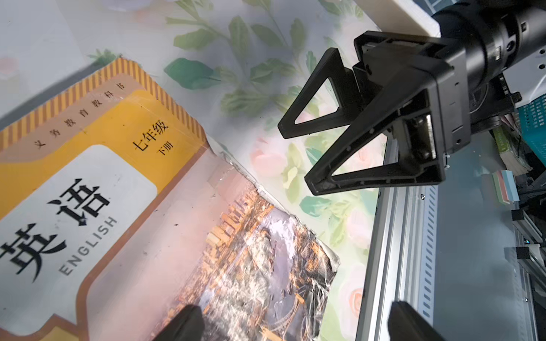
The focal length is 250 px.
Query: For the point at (416,260) and the point at (299,132), which is farther from the camera?
[A] the point at (299,132)
[B] the point at (416,260)
Result: B
Query: Let me know the depth of the point at (115,250).
[A] 1.264 m
[B] 0.175 m
[C] 0.654 m
[D] 0.339 m
Result: B
Query: Does the camera see the point at (154,152) from a shorter distance than the point at (520,145)?
[A] Yes
[B] No
Result: A
